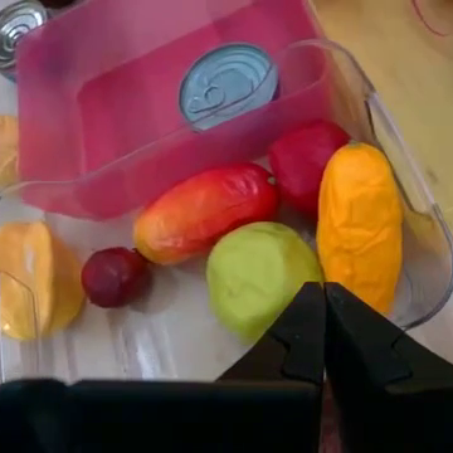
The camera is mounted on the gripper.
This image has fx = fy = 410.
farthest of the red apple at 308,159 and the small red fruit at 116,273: the small red fruit
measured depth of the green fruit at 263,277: 23.5 centimeters
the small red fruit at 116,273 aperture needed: 5.0 centimeters
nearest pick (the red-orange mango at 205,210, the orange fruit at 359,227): the orange fruit
